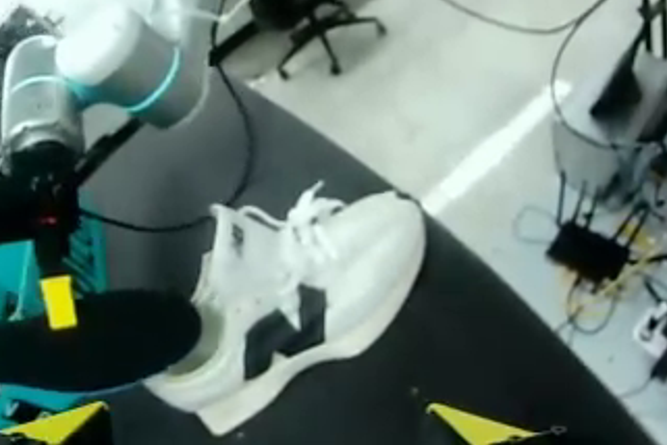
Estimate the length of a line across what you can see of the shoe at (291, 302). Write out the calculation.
Actual span ~ 21.9 cm
Edges: (246, 421), (332, 200)
Apparent span = sqrt((332 - 246)**2 + (421 - 200)**2) = 237 px
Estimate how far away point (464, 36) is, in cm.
182.0
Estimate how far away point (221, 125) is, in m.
0.779
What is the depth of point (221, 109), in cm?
82.5
